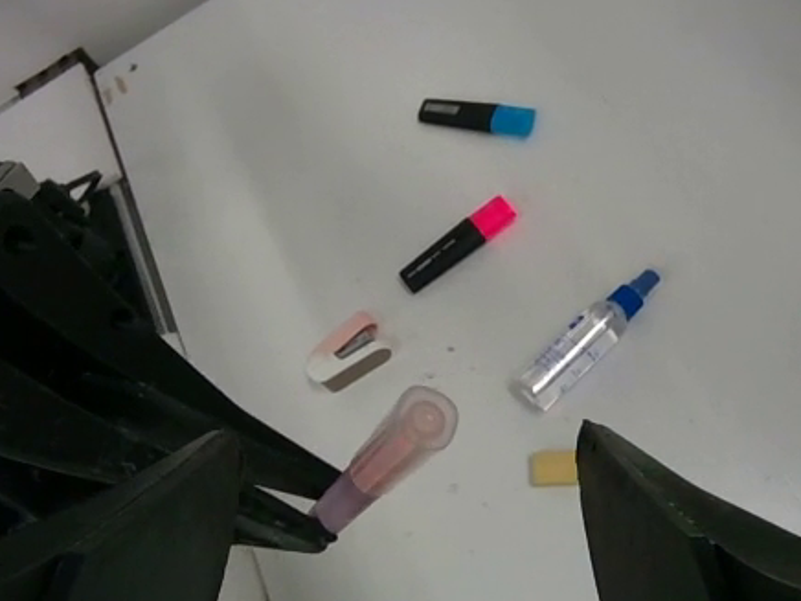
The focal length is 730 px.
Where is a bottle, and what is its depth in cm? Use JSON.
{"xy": [596, 331], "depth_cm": 51.3}
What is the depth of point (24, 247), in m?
0.176
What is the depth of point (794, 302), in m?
0.506
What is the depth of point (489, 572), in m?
0.498
